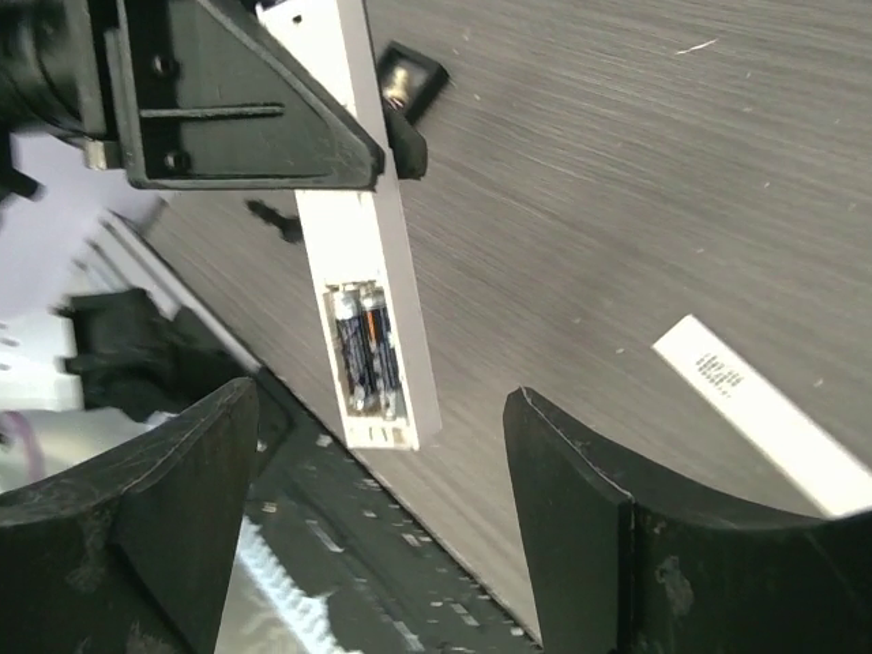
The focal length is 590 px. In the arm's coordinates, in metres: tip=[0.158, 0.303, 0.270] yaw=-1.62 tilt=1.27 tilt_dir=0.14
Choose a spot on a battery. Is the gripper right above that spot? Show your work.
Battery: at (346, 299)
Going straight down, the gripper lands at: (604, 475)
Error right in the image: about -0.028 m
Error up in the image: about 0.041 m
Image right, in the arm's axes = (cos(yaw), sin(yaw)) = (cos(-1.62), sin(-1.62)) = (-0.049, -0.999)
Image up, in the arm's axes = (-sin(yaw), cos(yaw)) = (0.999, -0.049)
Move = error right * image right + error up * image up = -0.028 * (-0.049, -0.999) + 0.041 * (0.999, -0.049) = (0.042, 0.026) m
New position = tip + move = (0.158, 0.303) + (0.042, 0.026) = (0.200, 0.329) m
Distance to move = sqrt(0.042^2 + 0.026^2) = 0.049 m
Lined up (within 0.02 m)? 0.049 >= 0.02, so no
